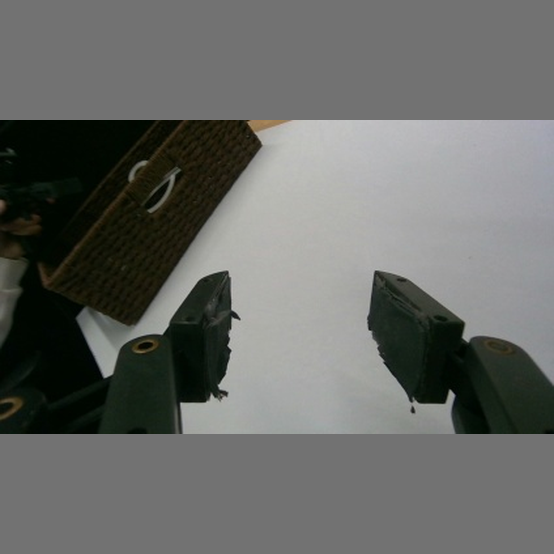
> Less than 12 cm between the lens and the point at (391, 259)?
no
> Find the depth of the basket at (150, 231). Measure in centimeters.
Maybe 40.3 cm.
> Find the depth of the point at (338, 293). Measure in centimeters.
The depth is 23.5 cm.
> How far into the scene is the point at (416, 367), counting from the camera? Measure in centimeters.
It's 7.6 cm away.
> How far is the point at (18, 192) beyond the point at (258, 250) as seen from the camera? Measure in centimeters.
Around 10.3 cm deeper.
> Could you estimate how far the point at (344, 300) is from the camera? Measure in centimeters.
It's 22.8 cm away.
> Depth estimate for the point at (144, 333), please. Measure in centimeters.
Somewhere near 38.5 cm.
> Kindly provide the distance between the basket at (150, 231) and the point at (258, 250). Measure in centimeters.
Looks like 17.7 cm.
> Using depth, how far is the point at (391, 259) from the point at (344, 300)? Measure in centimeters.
About 4.9 cm, straight-line.
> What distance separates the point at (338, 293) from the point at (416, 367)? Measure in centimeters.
They're about 16.0 cm apart.
